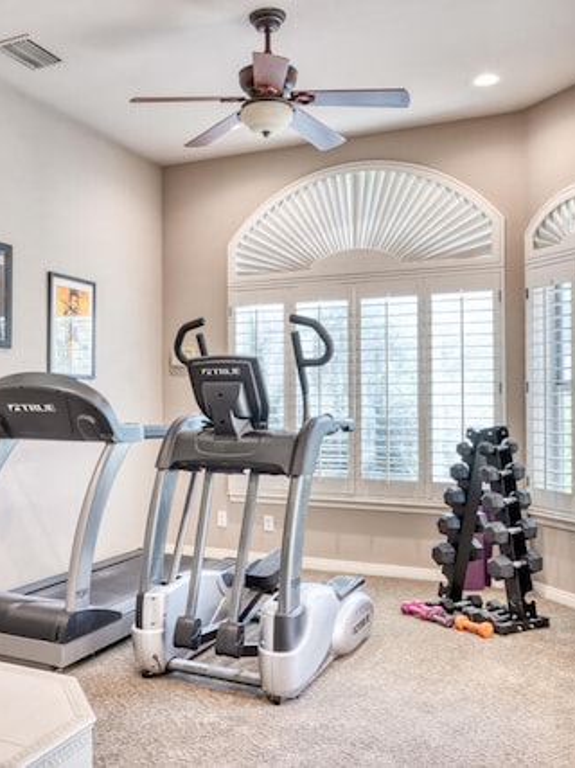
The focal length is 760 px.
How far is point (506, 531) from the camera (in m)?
4.293
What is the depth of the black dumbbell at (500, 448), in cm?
441.8
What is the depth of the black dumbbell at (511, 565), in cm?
421.5
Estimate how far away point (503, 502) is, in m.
4.326
